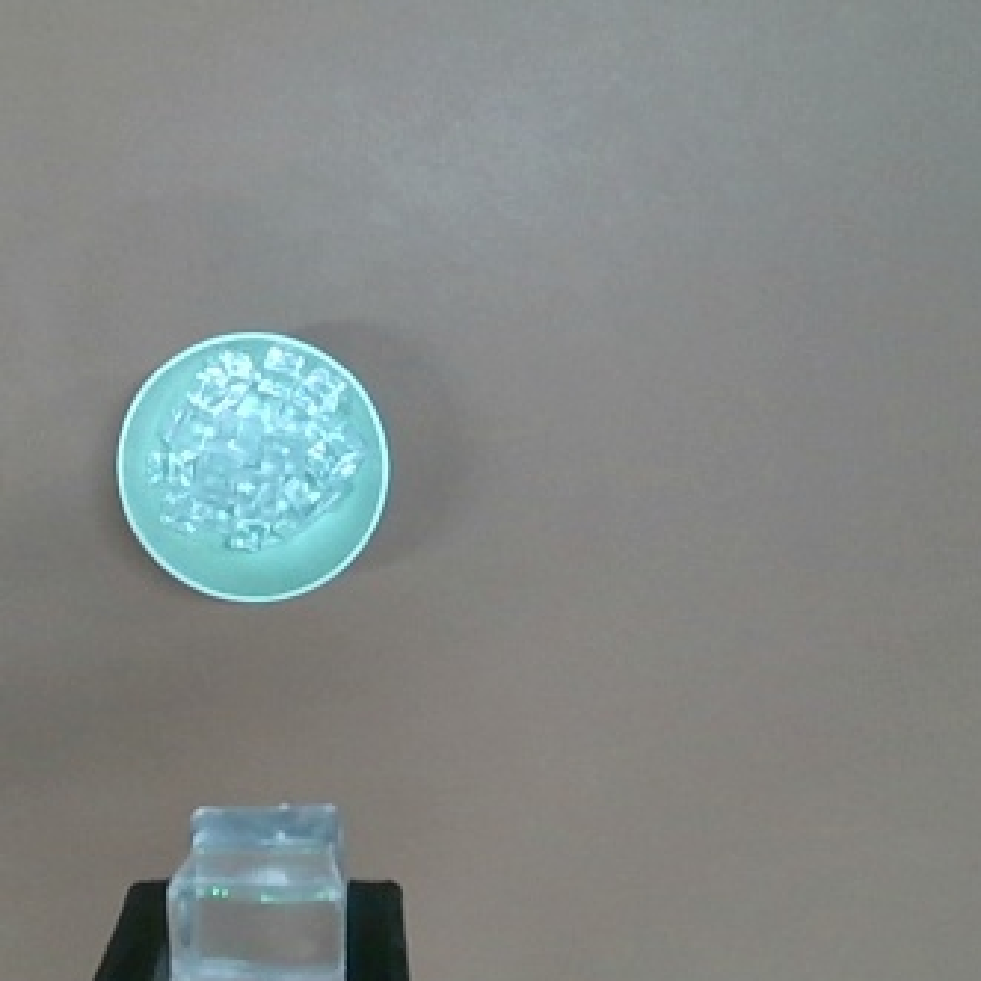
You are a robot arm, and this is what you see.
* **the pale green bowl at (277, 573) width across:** 13.5 cm
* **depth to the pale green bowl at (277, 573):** 59.5 cm
